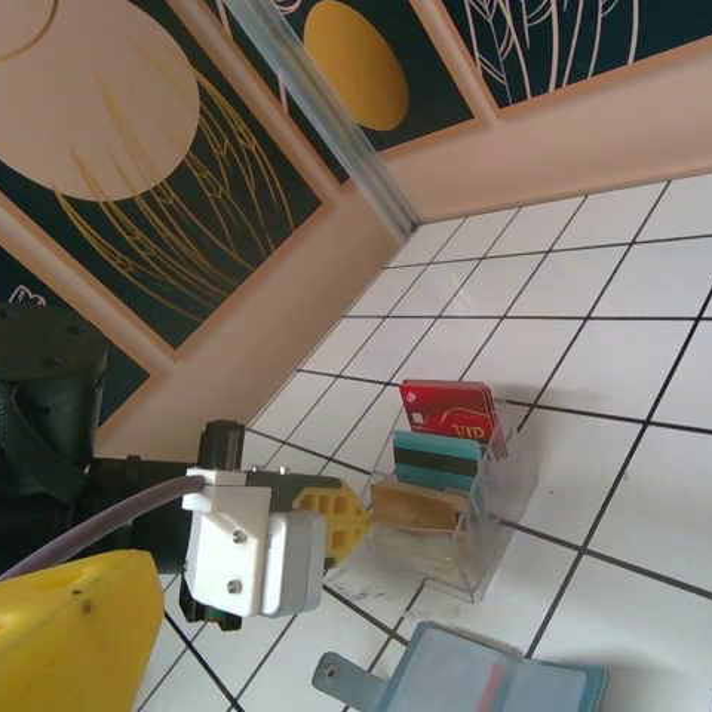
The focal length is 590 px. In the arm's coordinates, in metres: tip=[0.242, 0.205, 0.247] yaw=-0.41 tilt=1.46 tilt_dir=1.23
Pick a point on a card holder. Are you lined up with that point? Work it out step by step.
Card holder: pixel (479, 690)
Going straight down, the gripper lands: below the image
Error right in the image ≈ -0.111 m
Error up in the image ≈ 0.105 m
Image right, in the arm's axes = (cos(yaw), sin(yaw)) = (cos(-0.41), sin(-0.41)) = (0.917, -0.399)
Image up, in the arm's axes = (-sin(yaw), cos(yaw)) = (0.399, 0.917)
Move = error right * image right + error up * image up = -0.111 * (0.917, -0.399) + 0.105 * (0.399, 0.917) = (-0.060, 0.141) m
New position = tip + move = (0.242, 0.205) + (-0.060, 0.141) = (0.182, 0.346) m
Length of the move = sqrt((-0.060)^2 + 0.141^2) = 0.153 m
Lined up (within 0.02 m)? 0.153 >= 0.02, so no
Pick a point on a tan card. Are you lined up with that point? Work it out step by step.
Tan card: pixel (417, 508)
Going straight down, the gripper lands: below the image
Error right in the image ≈ -0.130 m
Error up in the image ≈ 0.217 m
Image right, in the arm's axes = (cos(yaw), sin(yaw)) = (cos(-0.41), sin(-0.41)) = (0.917, -0.399)
Image up, in the arm's axes = (-sin(yaw), cos(yaw)) = (0.399, 0.917)
Move = error right * image right + error up * image up = -0.130 * (0.917, -0.399) + 0.217 * (0.399, 0.917) = (-0.033, 0.251) m
New position = tip + move = (0.242, 0.205) + (-0.033, 0.251) = (0.209, 0.456) m
Length of the move = sqrt((-0.033)^2 + 0.251^2) = 0.253 m
Lined up (within 0.02 m)? 0.253 >= 0.02, so no
